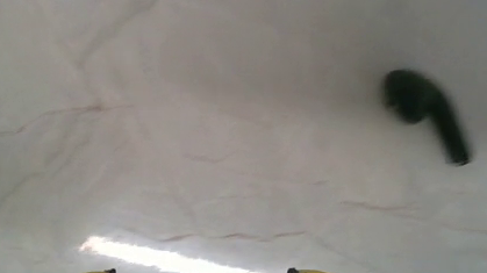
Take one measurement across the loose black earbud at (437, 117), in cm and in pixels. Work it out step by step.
Real span ≈ 3.0 cm
Edges: (387, 74), (469, 145)
Apparent span = √((469 − 387)² + (145 − 74)²) = 108 px
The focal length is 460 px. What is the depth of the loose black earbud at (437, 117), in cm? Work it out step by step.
Distance = focal length × real span / apparent span = 460 × 3.0 / 108 = 12.8 cm
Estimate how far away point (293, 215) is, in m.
0.148
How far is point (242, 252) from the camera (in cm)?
15.5
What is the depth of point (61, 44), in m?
0.165
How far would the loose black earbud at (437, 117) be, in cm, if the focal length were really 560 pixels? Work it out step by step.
Distance = focal length × real span / apparent span = 560 × 3.0 / 108 = 15.6 cm
